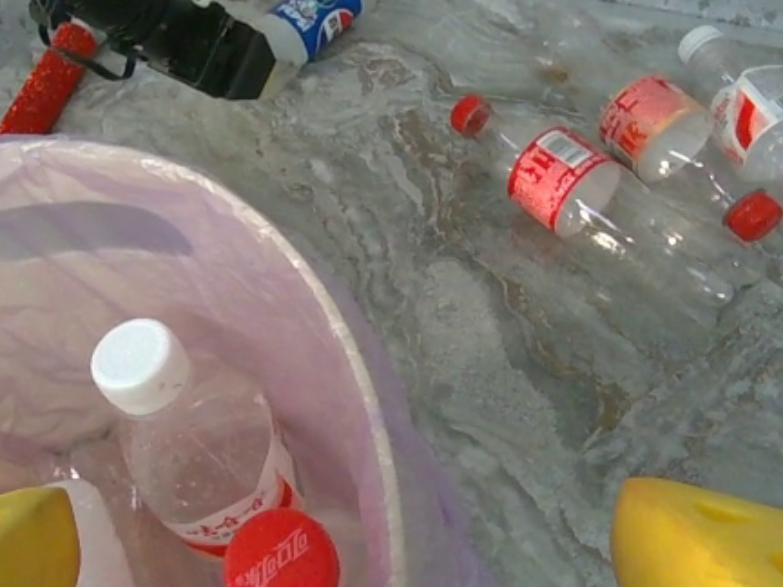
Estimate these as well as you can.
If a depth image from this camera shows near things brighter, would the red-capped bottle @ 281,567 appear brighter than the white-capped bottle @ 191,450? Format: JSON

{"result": "yes"}

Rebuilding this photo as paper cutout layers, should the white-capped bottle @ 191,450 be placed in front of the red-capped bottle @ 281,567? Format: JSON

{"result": "no"}

